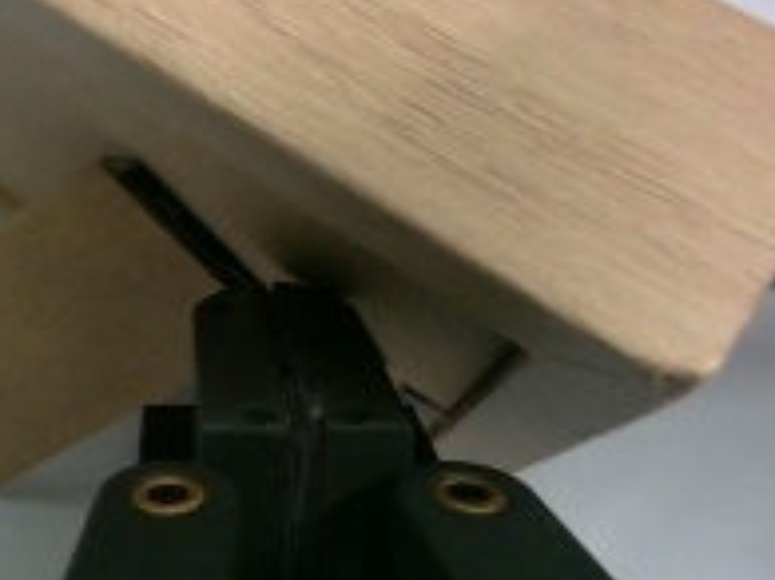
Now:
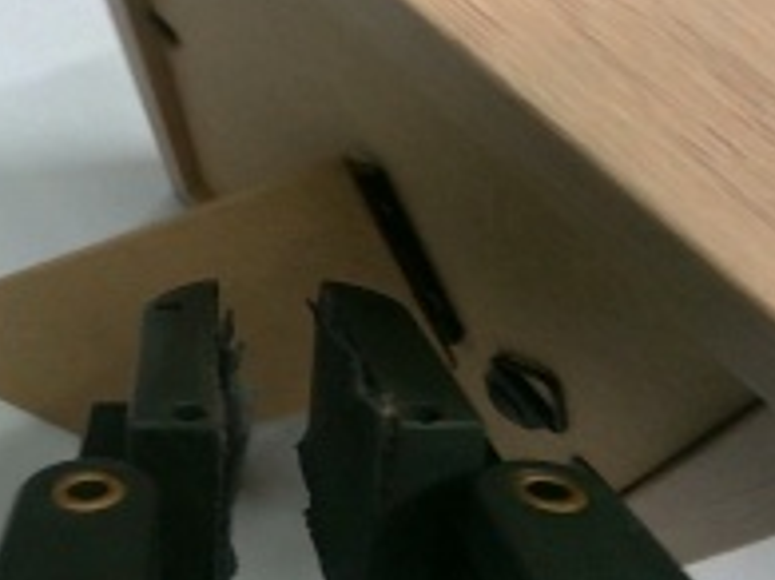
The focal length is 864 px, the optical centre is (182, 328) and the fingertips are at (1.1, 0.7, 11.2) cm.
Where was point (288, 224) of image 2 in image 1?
[64, 239]
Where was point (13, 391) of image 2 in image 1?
out of view
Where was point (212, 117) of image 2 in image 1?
out of view
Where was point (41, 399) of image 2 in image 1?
out of view
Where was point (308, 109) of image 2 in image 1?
[54, 113]
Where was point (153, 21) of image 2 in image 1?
out of view
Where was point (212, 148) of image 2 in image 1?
out of view
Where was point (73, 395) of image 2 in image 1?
out of view
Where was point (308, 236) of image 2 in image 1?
[86, 245]
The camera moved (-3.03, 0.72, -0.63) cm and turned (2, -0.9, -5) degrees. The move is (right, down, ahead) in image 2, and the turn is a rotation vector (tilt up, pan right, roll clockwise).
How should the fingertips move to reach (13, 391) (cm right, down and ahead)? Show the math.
Match in image 1: out of view, so can't triangulate
Depth by eye ≈ 16.1 cm
Right of the camera = (x − centre x) × depth ÷ focal length = (13 − 182) × 16.1 ÷ 864 = -3.1 cm
Down from the camera = (y − centre y) × depth ÷ focal length = (391 − 328) × 16.1 ÷ 864 = 1.2 cm
From the fingertips = (right, down, depth) − fingertips = (-3.1, 1.2, 16.1) − (1.1, 0.7, 11.2) = (-4.2, 0.5, 4.9) cm
Between the fingers? no
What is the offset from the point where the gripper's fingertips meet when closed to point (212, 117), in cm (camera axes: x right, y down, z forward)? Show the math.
Match in image 1: out of view, so can't triangulate
Depth by eye ≈ 15.5 cm
Right of the camera = (x − centre x) × depth ÷ focal length = (212 − 182) × 15.5 ÷ 864 = 0.5 cm
Down from the camera = (y − centre y) × depth ÷ focal length = (117 − 328) × 15.5 ÷ 864 = -3.8 cm
From the fingertips = (right, down, depth) − fingertips = (0.5, -3.8, 15.5) − (1.1, 0.7, 11.2) = (-0.6, -4.5, 4.3) cm
Between the fingers? no
